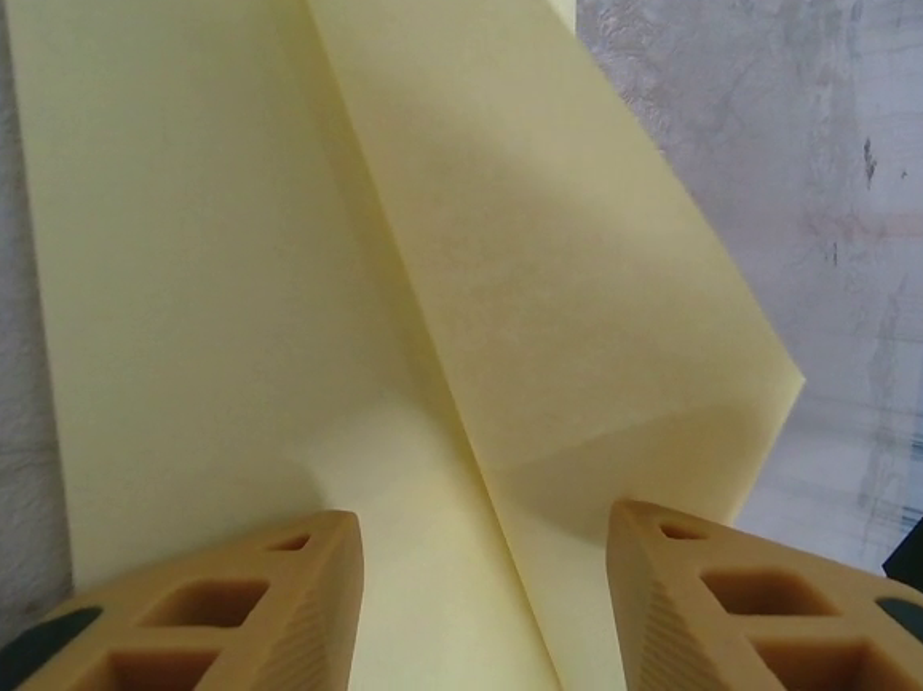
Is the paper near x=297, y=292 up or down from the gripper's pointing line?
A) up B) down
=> A) up
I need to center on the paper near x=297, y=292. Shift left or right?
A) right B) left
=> B) left
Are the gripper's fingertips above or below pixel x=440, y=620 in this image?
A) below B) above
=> B) above
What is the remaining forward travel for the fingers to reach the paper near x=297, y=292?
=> 11 mm
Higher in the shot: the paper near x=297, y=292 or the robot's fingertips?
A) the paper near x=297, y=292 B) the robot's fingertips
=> A) the paper near x=297, y=292
